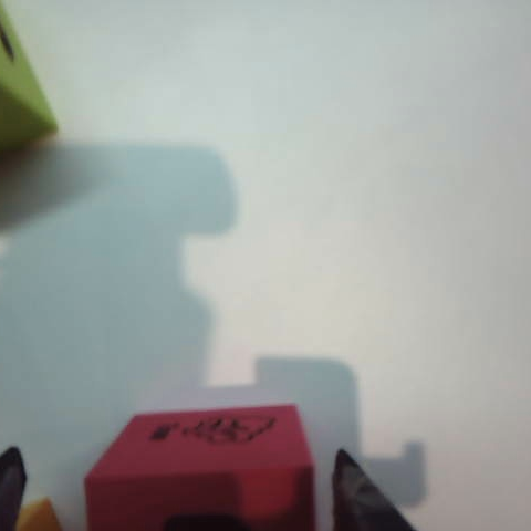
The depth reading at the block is 4.3 inches.
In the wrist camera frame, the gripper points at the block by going down.
